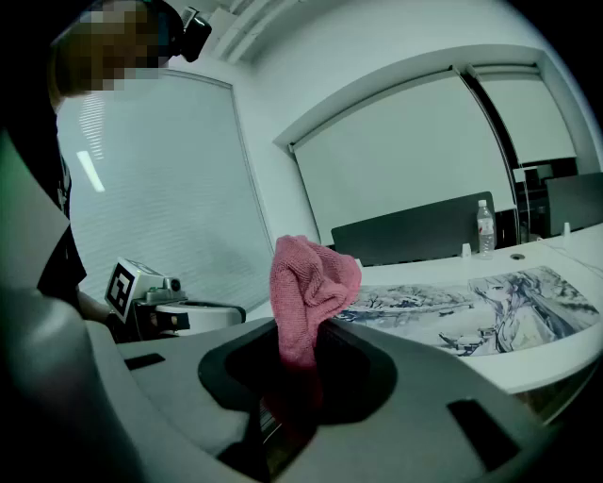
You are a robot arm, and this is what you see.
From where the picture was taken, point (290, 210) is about 962 mm away.
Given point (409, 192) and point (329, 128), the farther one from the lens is point (329, 128).
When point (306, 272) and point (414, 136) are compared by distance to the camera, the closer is point (306, 272).
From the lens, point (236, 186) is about 731 mm away.
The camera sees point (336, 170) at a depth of 879 mm.
